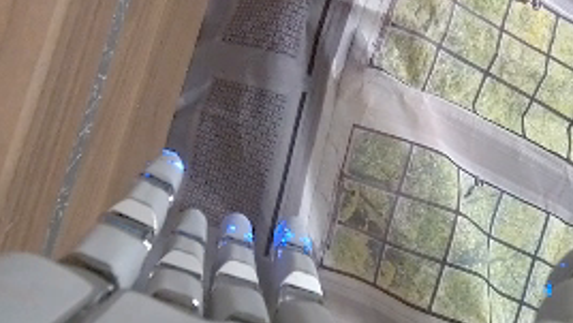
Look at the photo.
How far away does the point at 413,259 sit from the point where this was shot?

524 mm.

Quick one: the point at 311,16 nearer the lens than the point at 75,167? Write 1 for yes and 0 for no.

0

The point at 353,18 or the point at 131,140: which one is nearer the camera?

The point at 131,140.

